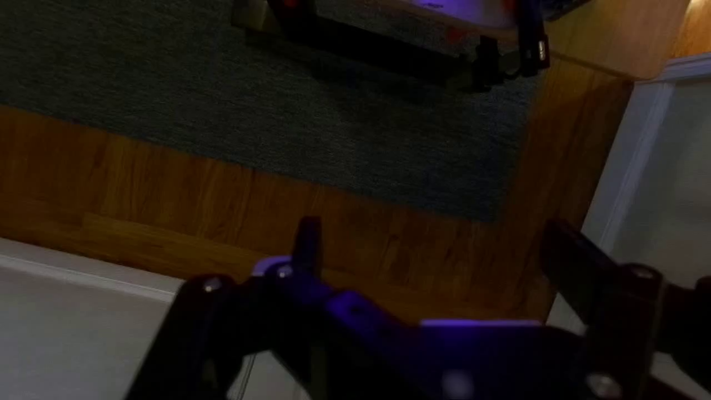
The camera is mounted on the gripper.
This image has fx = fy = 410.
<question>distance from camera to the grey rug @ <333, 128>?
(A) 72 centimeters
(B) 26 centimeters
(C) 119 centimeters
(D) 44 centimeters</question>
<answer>C</answer>
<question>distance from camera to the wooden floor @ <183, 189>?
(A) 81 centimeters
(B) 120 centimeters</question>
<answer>B</answer>
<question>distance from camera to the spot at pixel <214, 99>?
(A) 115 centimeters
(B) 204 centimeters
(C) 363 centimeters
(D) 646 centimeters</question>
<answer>A</answer>
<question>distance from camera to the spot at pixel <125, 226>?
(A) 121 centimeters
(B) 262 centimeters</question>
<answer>A</answer>
